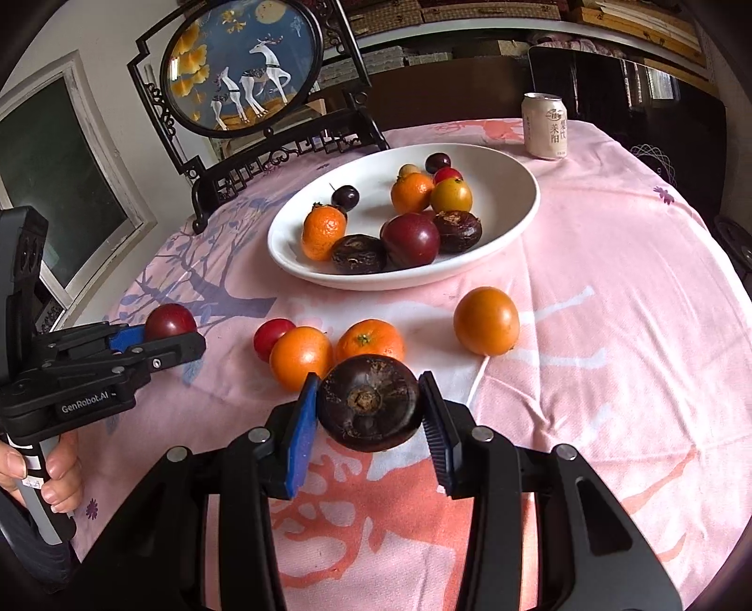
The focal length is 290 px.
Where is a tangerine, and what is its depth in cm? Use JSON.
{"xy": [301, 351], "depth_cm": 15.7}
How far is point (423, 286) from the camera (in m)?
0.20
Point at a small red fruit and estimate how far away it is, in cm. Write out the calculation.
Location: (272, 329)
Endpoints: (256, 353), (284, 318)
Apparent size = √((284 - 256)² + (353 - 318)²) = 45 px
Real size ≈ 3.0 cm
Distance from the camera = focal length · real size / apparent size = 290 · 3.0 / 45 = 19.3 cm
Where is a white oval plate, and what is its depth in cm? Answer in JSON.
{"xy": [505, 189], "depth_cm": 24.0}
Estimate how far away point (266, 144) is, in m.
0.45
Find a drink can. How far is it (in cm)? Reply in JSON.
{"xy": [544, 113], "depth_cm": 25.6}
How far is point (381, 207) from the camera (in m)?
0.29
